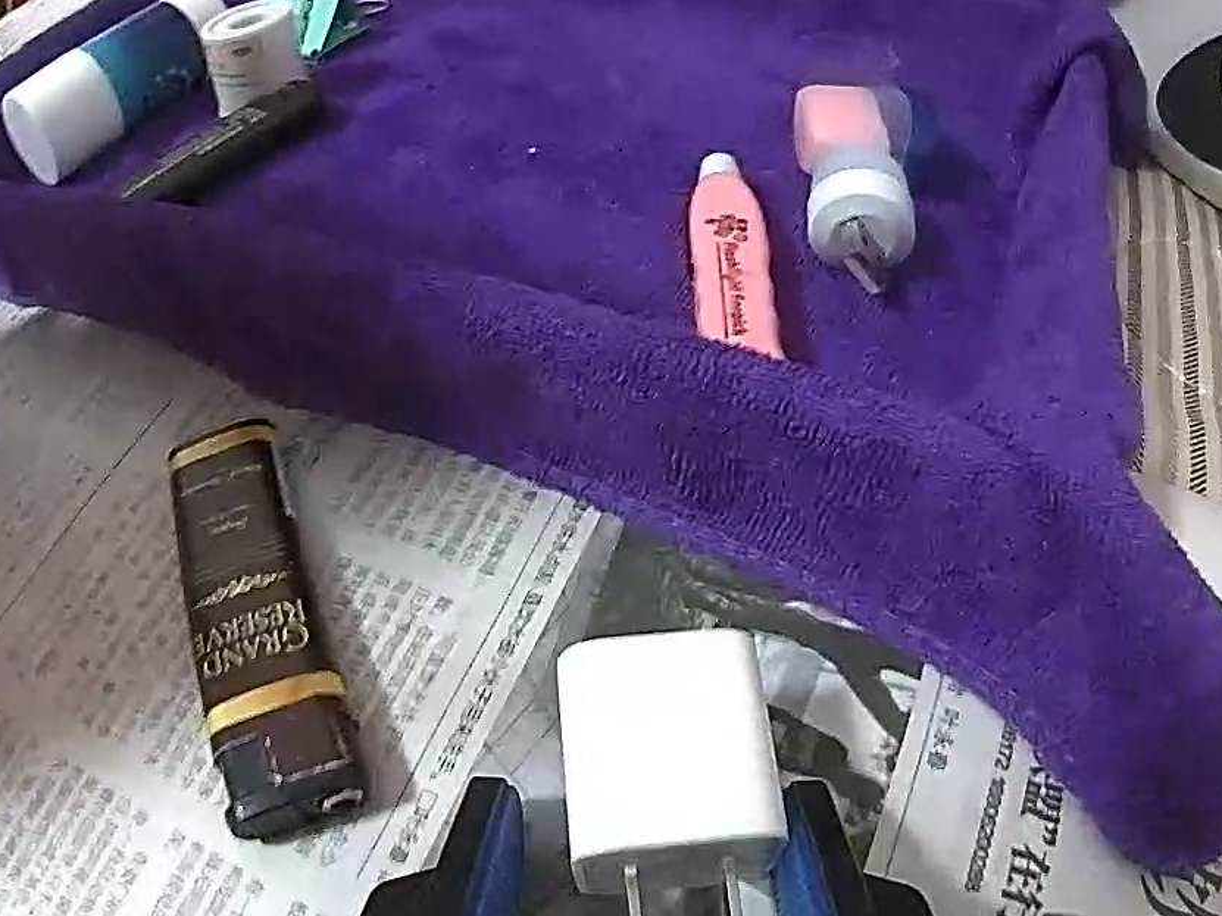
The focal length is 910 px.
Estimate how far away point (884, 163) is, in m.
0.177
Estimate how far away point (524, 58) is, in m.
0.245
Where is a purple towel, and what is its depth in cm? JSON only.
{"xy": [1008, 540], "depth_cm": 12.0}
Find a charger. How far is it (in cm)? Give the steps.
Location: (672, 793)
Endpoints: (567, 815), (781, 799)
Apparent size = √((781 - 567)² + (815 - 799)²) = 215 px
True size ≈ 2.6 cm
Depth = focal length · true size / apparent size = 910 · 2.6 / 215 = 11.0 cm
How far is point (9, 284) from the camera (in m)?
0.185
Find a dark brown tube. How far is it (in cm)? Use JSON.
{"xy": [280, 727], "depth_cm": 12.4}
